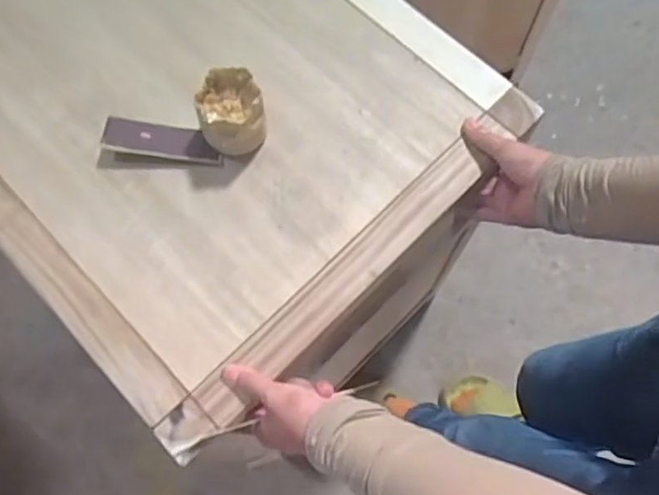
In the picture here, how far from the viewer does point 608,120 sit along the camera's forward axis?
1354 mm

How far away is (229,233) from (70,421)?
800 mm

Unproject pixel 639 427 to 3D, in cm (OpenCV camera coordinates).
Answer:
(31.2, 18.1, 59.4)

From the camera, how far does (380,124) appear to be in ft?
1.847

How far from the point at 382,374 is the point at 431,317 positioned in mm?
166

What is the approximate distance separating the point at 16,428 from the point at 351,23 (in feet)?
3.347

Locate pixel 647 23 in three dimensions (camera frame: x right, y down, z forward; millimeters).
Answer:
(804, -565, 1495)

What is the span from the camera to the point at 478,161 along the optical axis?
54.2 centimetres

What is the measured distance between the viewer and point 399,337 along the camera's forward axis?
119.8cm

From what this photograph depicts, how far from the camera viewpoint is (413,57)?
1.921ft

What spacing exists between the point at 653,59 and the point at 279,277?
1.330m

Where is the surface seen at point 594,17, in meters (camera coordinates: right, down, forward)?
(0.653, -0.566, 1.459)

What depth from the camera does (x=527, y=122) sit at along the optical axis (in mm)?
567

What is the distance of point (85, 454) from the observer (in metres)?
1.114

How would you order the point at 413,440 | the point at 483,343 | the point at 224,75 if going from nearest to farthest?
the point at 413,440 → the point at 224,75 → the point at 483,343

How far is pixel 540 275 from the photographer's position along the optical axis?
4.178 ft

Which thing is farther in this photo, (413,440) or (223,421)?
(223,421)

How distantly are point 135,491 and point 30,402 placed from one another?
27.3 cm

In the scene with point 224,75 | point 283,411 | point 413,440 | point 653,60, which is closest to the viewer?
point 413,440

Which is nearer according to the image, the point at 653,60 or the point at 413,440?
the point at 413,440

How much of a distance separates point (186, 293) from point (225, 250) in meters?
0.050

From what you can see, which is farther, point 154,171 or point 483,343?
point 483,343

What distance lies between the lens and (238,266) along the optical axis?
516 mm
